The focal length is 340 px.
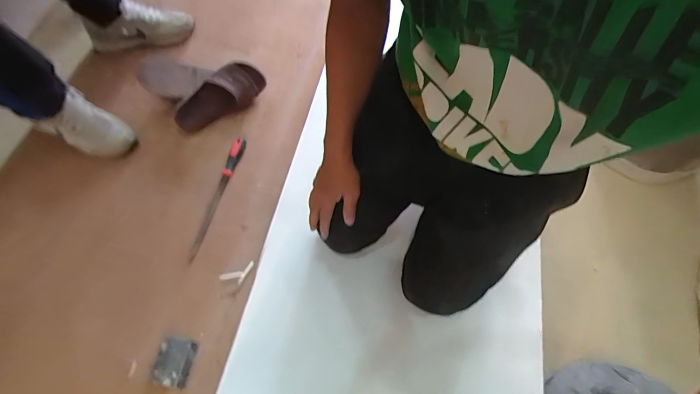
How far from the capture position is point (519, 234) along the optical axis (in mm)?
517

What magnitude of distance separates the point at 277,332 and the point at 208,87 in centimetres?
61.3

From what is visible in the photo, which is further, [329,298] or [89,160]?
[89,160]

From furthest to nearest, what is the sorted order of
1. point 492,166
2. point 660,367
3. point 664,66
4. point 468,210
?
point 660,367 → point 468,210 → point 492,166 → point 664,66

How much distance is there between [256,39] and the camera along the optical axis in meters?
0.966

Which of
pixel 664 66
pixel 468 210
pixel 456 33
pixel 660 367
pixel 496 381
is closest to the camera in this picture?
pixel 664 66

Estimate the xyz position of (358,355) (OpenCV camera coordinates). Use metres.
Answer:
(0.015, 0.288, 0.615)

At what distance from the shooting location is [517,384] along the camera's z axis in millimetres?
620

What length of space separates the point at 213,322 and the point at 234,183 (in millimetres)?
301

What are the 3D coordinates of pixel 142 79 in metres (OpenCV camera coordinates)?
(-0.510, -0.288, 0.835)

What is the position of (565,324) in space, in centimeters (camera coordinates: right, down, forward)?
(48.1, 28.5, 75.8)

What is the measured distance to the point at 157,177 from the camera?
810 millimetres

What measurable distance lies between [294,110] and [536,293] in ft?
2.308

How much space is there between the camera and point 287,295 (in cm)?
65.9

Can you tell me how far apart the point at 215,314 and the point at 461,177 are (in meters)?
0.533

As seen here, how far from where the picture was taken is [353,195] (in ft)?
1.886

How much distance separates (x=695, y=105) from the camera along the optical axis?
0.196 meters

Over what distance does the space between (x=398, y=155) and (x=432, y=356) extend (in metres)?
0.372

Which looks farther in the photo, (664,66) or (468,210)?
(468,210)

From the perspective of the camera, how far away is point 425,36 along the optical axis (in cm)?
34.7

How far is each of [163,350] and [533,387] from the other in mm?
684

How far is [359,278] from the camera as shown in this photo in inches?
25.81

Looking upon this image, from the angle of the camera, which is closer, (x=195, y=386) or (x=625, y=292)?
(x=195, y=386)
